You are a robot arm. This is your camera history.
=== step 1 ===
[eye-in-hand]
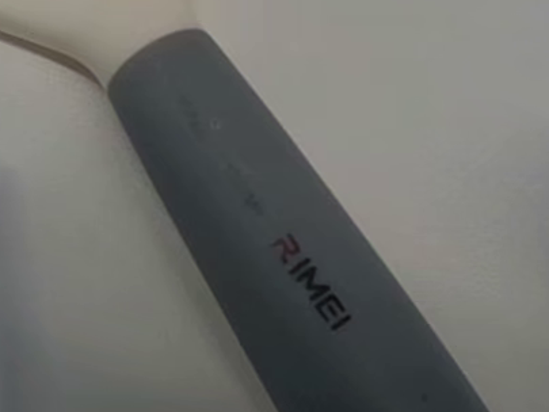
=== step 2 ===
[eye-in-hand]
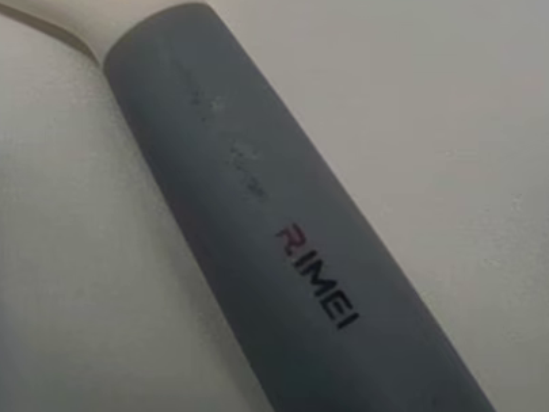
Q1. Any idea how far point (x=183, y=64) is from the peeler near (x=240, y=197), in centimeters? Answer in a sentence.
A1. The estimated distance from the peeler near (x=240, y=197) to point (x=183, y=64) is 2.0 cm.

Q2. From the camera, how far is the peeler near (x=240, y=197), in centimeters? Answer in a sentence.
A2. The camera's distance to the peeler near (x=240, y=197) comes out to 11.2 cm.

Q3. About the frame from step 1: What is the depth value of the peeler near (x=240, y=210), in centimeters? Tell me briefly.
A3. The peeler near (x=240, y=210) sits 12.0 cm from the camera.

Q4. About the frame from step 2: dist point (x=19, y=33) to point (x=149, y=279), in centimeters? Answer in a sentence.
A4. In the real scene, point (x=19, y=33) and point (x=149, y=279) are separated by 4.4 cm, point to point.

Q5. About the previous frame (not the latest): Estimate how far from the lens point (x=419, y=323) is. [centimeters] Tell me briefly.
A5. The camera is separated from point (x=419, y=323) by 11.9 cm.

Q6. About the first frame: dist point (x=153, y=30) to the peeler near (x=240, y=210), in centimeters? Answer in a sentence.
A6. The estimated distance from the peeler near (x=240, y=210) to point (x=153, y=30) is 3.3 cm.

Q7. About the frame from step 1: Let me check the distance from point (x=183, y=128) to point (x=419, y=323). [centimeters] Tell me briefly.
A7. As the crow flies, point (x=183, y=128) to point (x=419, y=323) is 4.3 cm.

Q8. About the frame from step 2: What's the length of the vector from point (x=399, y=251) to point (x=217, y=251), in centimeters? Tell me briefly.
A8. From point (x=399, y=251) to point (x=217, y=251) it is 3.2 cm.

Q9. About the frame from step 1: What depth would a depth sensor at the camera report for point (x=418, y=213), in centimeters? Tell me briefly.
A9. Along the camera's viewing axis, point (x=418, y=213) is 14.1 cm out.

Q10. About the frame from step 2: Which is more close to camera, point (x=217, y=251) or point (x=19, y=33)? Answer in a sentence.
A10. In the depth comparison of point (x=217, y=251) and point (x=19, y=33), the closer one is point (x=217, y=251).

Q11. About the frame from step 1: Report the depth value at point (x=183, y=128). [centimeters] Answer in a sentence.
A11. As far as I can tell, point (x=183, y=128) is 12.4 cm from the camera.

